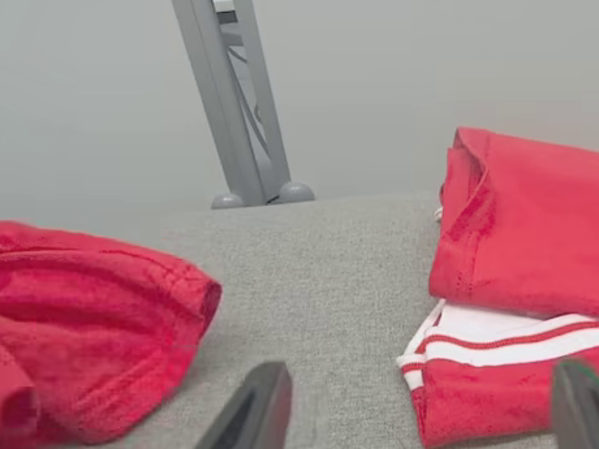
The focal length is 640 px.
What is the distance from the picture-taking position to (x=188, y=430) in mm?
227

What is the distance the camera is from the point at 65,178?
2.451 ft

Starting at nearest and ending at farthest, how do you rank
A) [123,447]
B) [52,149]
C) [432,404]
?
[432,404] → [123,447] → [52,149]

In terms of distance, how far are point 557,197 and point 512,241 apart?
3.7 cm

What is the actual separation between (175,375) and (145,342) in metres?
0.02

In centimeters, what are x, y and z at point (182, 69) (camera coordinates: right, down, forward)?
(-11.0, -14.8, 68.5)

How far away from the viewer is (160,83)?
692 millimetres

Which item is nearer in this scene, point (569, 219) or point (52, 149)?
point (569, 219)

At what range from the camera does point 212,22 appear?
0.67 metres

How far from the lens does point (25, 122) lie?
2.374ft

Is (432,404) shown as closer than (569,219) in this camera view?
Yes

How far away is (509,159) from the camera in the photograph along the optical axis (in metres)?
0.29

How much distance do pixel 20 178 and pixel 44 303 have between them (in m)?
0.55

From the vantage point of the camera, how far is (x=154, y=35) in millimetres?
673

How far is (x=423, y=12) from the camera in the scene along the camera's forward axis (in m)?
0.63

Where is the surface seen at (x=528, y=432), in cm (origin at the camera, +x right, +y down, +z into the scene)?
(7.5, 6.8, 19.7)

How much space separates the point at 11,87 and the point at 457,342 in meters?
0.62

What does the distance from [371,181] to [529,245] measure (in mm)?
470

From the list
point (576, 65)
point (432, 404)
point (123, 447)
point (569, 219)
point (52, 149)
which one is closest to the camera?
point (432, 404)

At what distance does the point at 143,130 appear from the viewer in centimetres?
71.6

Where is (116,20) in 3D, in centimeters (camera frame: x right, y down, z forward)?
(-16.7, -18.7, 67.0)

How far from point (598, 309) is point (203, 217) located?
259 mm

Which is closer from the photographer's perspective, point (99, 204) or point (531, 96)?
point (531, 96)
